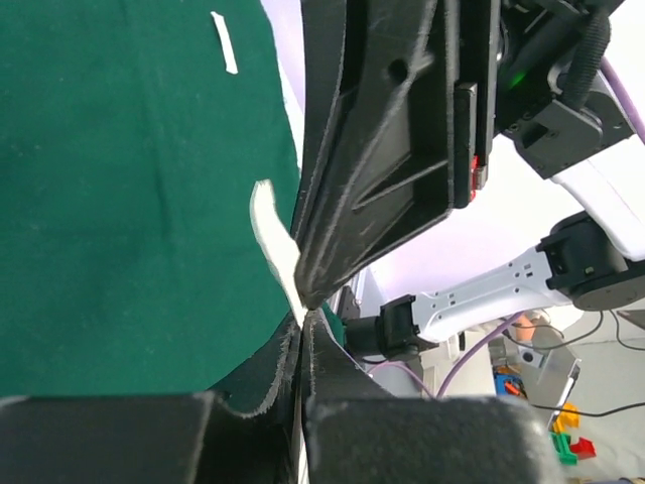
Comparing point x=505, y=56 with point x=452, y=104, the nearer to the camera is point x=452, y=104.
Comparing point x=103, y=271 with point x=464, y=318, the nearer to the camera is point x=103, y=271.
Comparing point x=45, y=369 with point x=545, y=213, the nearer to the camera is point x=45, y=369.
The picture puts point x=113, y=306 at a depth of 271 mm.
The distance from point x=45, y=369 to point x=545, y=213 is 803 mm.
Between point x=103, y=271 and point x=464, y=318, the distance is 424 mm.
